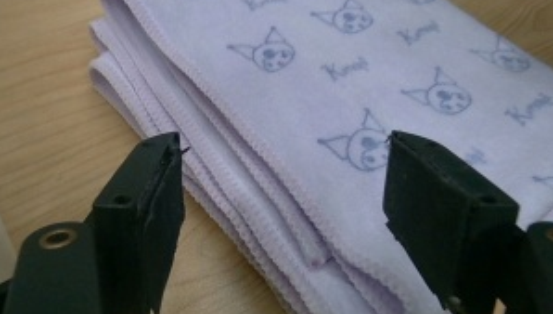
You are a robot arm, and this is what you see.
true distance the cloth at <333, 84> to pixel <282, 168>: 5.3 cm
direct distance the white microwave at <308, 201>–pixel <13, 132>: no white microwave visible
